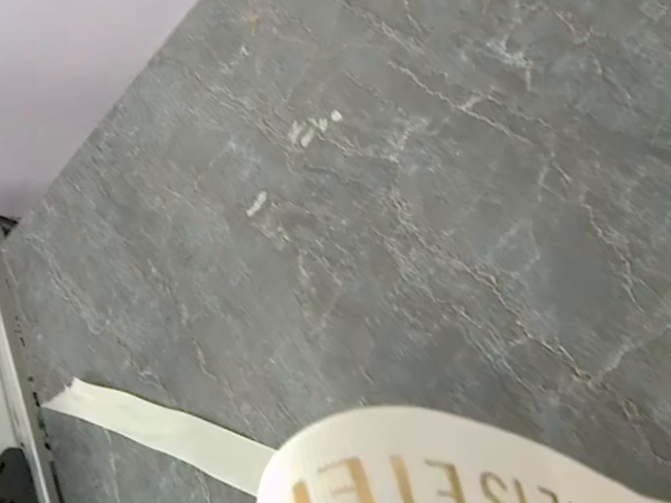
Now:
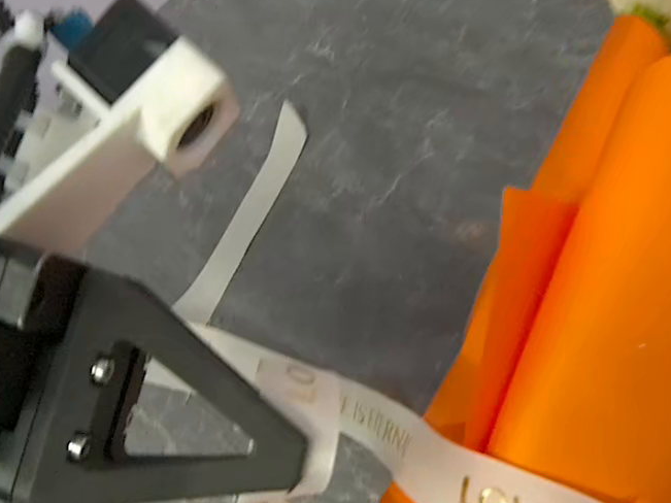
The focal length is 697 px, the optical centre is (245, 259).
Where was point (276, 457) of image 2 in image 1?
moved
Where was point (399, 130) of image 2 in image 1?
[634, 255]
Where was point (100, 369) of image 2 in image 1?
moved
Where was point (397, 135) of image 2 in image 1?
[629, 264]
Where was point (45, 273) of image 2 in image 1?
moved
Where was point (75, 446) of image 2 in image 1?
moved
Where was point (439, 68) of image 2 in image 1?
out of view
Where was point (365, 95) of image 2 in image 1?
[580, 167]
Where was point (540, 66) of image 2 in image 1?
out of view
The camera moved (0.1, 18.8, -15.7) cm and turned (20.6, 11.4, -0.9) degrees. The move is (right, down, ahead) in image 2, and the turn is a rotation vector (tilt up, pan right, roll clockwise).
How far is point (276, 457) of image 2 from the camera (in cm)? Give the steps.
Same point in image 1: it moved, so can't triangulate
Estimated depth: about 20.2 cm
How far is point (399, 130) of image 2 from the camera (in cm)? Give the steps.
Same point in image 1: (634, 255)
Lens distortion: small, but non-square pixels can throw off triangulation
Estimated depth: about 45.6 cm
